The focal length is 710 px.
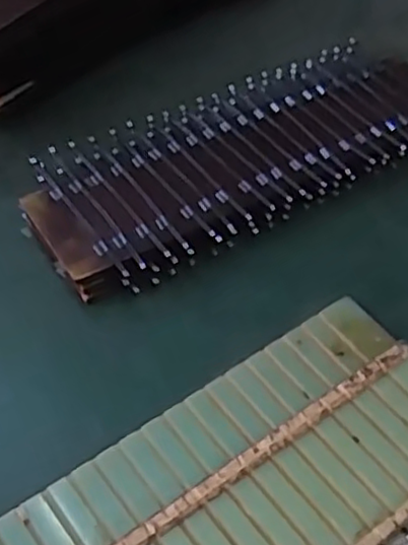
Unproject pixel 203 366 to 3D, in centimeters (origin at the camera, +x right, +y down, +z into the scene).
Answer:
(0.0, 4.5, 33.0)

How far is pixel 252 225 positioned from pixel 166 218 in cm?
4.6

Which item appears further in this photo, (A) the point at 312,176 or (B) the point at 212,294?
(A) the point at 312,176

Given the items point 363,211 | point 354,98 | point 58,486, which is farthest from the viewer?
point 354,98

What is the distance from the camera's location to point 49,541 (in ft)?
0.899

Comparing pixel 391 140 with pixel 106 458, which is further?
pixel 391 140

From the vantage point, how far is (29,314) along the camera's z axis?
35.5 centimetres

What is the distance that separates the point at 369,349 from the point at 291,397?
0.157 ft

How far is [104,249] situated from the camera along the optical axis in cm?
35.6

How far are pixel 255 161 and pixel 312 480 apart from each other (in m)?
0.187

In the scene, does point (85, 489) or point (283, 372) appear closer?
point (85, 489)

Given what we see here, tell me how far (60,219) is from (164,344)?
8.7 centimetres

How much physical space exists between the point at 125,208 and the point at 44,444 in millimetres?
130

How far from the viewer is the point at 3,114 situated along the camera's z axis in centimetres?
43.7

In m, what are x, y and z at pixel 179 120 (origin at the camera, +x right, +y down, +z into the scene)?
(-0.015, -0.089, 0.428)

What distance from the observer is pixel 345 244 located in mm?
381

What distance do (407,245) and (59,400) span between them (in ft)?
0.660

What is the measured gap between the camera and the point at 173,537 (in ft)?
0.895

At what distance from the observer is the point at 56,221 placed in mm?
367

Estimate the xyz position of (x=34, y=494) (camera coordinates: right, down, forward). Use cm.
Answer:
(-7.0, 9.2, 28.6)

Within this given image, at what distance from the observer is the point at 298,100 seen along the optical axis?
0.439 meters

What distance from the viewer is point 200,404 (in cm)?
32.0

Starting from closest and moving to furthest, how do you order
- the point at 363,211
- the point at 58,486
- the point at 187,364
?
the point at 58,486
the point at 187,364
the point at 363,211
